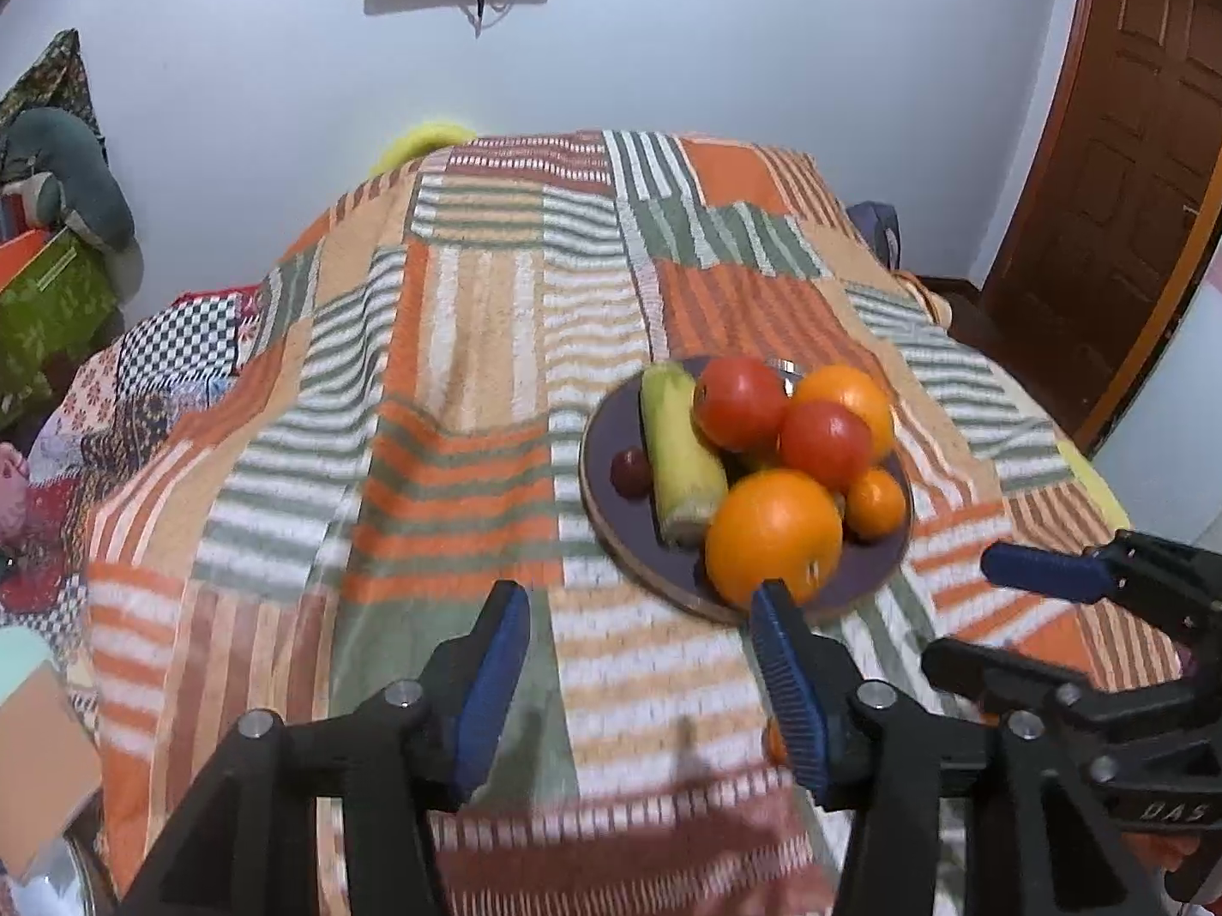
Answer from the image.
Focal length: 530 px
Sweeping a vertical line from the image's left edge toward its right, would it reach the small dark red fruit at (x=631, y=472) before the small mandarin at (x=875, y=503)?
Yes
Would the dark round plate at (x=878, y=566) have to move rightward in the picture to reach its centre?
No
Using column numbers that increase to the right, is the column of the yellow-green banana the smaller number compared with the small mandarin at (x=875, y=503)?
Yes
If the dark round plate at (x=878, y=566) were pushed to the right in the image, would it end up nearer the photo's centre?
No
